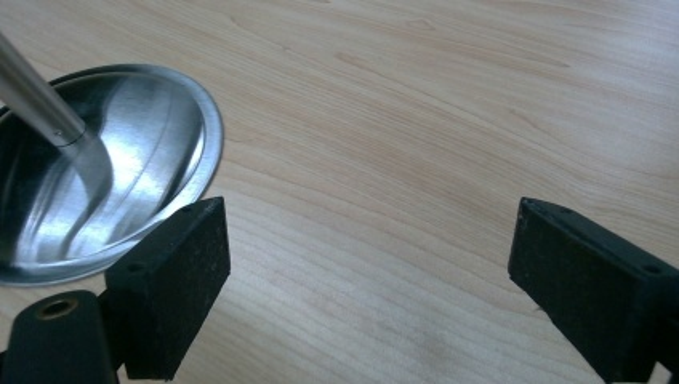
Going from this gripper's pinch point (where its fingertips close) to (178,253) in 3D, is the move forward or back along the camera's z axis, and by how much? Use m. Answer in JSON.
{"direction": "back", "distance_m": 0.041}

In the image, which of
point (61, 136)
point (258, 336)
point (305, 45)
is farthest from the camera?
point (305, 45)

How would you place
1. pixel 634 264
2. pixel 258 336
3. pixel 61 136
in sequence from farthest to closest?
pixel 61 136, pixel 258 336, pixel 634 264

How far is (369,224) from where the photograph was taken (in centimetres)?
17.0

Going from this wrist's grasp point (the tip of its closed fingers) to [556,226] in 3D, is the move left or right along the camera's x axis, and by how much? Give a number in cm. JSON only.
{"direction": "right", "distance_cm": 4.1}

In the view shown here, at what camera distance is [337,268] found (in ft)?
0.521

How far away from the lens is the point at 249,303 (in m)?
0.151

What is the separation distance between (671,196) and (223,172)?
231 millimetres

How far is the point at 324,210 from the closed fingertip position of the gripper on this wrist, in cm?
6.4

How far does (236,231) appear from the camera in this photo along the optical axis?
16.9cm

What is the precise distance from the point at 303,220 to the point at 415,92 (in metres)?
0.109

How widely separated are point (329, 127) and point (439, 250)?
0.092 m

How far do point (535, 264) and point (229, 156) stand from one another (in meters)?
0.157

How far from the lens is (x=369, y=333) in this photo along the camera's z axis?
0.144m

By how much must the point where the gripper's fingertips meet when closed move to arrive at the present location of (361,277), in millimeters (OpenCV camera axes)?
(1, 32, 44)

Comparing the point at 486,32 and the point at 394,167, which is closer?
the point at 394,167

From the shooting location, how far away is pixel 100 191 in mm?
180

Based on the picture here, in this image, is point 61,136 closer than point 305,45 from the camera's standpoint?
Yes

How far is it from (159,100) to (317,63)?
0.334 feet

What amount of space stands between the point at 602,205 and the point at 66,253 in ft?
0.859

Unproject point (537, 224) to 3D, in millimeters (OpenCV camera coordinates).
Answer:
(49, 8, 86)

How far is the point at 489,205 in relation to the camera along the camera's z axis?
0.174 m

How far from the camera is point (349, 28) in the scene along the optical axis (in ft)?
0.821

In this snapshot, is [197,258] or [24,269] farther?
[24,269]

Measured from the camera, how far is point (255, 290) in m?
0.154

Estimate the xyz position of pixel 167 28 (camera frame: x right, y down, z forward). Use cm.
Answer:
(-12.6, -12.0, 25.4)

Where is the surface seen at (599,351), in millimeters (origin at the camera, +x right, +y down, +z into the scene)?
(53, 32, 70)
